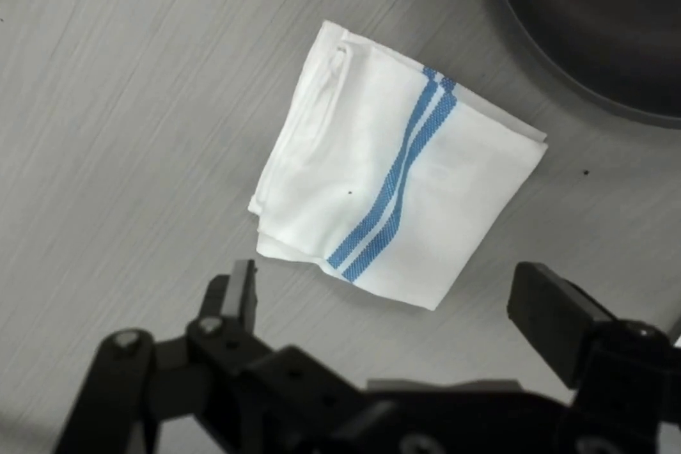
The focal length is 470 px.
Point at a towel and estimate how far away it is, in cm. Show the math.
Position in the image: (402, 162)
Edges: (280, 131), (489, 227)
Apparent span = sqrt((489 - 280)**2 + (227 - 131)**2) = 230 px
True span ~ 15.9 cm
Distance = focal length * true span / apparent span = 470 * 15.9 / 230 = 32.5 cm
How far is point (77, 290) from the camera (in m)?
0.376
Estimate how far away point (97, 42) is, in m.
0.284
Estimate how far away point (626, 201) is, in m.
0.338
